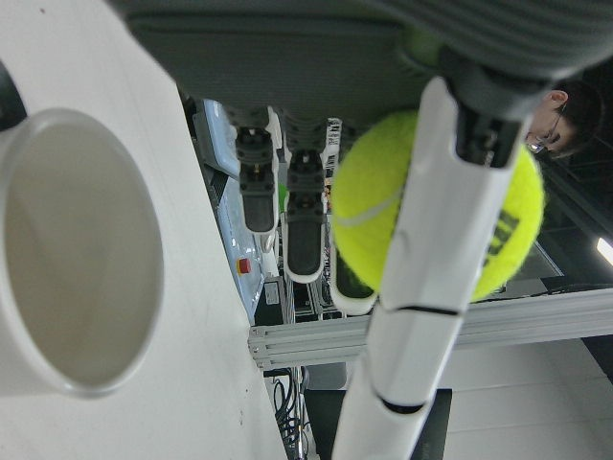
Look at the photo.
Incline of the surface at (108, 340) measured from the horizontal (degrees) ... 87
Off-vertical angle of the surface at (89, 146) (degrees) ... 12
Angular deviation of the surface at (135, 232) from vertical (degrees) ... 7
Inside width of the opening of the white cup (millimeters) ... 84
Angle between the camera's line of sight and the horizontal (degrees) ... 6
